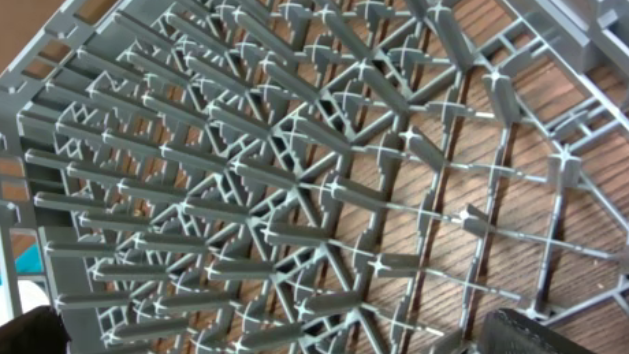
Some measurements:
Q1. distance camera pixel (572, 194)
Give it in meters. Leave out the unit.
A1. 0.284

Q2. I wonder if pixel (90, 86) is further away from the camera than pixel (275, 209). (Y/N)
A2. Y.

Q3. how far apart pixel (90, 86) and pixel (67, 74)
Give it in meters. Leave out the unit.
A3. 0.027

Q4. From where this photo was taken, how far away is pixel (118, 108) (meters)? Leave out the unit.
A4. 0.465

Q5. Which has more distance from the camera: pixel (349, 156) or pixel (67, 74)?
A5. pixel (67, 74)

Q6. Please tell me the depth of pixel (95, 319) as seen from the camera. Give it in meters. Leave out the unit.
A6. 0.426

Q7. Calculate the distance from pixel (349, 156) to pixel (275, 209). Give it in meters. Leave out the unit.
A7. 0.073

